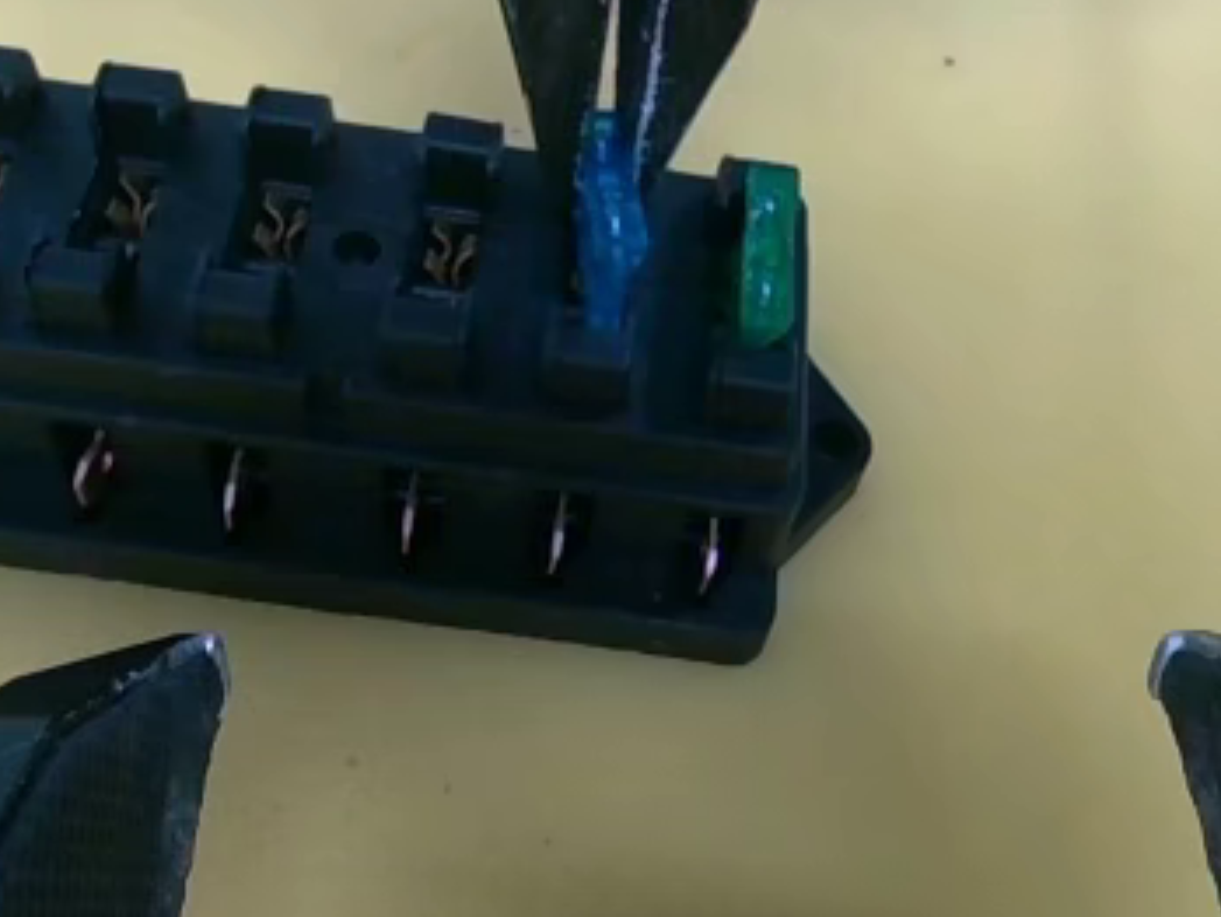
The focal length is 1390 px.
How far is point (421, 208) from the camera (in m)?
0.13
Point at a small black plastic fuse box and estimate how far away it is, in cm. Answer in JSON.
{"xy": [344, 400], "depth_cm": 12.3}
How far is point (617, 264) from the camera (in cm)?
12.1
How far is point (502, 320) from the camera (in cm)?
12.7
